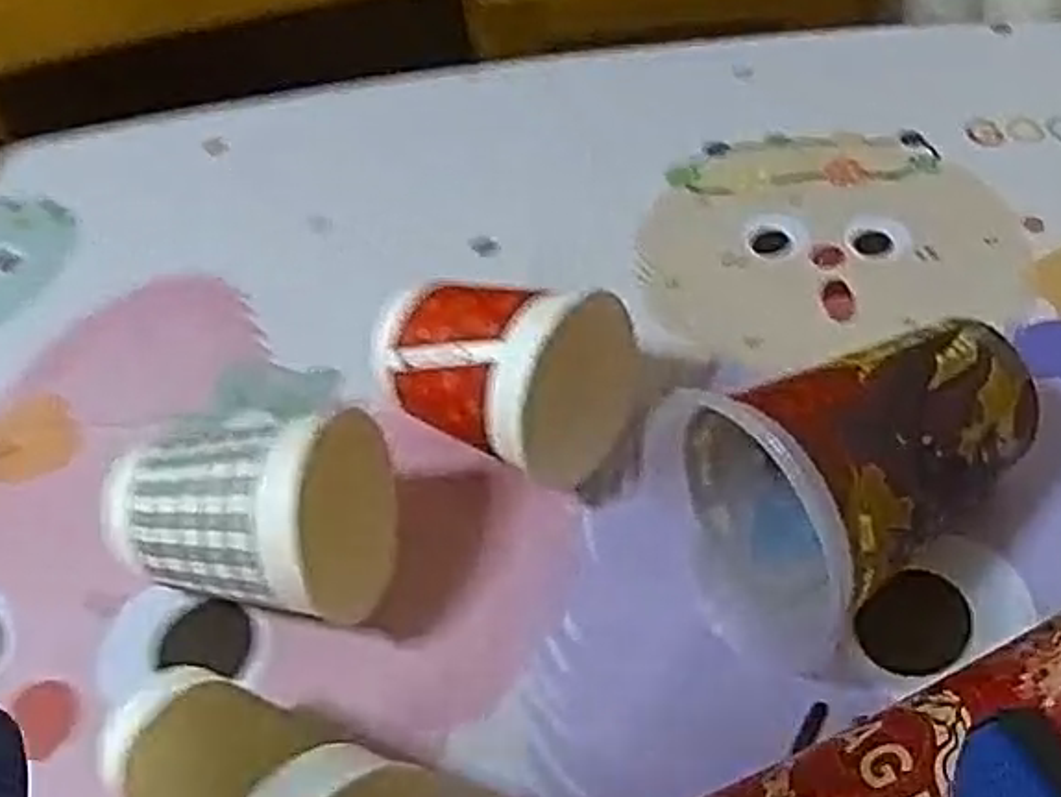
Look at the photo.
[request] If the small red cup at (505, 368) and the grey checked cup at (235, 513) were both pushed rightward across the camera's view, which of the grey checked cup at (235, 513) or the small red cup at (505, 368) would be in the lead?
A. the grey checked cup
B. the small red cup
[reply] B
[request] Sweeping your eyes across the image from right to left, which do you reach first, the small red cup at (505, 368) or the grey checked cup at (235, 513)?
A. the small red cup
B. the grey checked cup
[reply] A
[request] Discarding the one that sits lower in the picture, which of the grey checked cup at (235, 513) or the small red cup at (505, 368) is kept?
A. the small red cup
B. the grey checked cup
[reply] A
